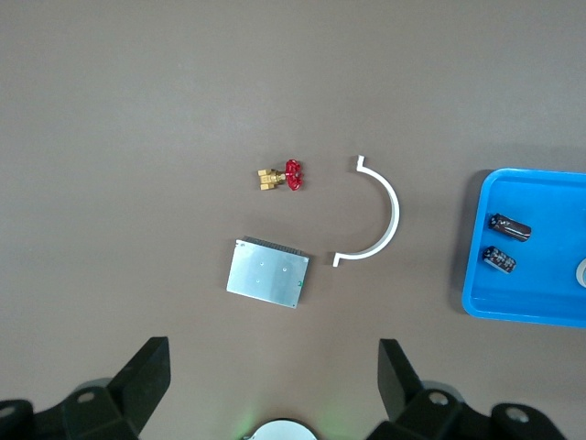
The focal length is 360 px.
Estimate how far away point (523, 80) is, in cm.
57.3
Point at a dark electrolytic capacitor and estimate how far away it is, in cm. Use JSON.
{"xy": [501, 224], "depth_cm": 59.0}
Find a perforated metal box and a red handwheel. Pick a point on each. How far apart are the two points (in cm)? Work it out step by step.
Perforated metal box: at (267, 270), depth ≈ 62.5 cm
Red handwheel: at (294, 174), depth ≈ 58.6 cm
Difference across the image ≈ 17.0 cm
Depth difference = 62.5 - 58.6 = 3.9 cm
Distance = √(difference across the image² + depth difference²) = √(17.0² + 3.9²) = 17.4 cm
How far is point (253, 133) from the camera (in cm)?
61.9
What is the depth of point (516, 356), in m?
0.663
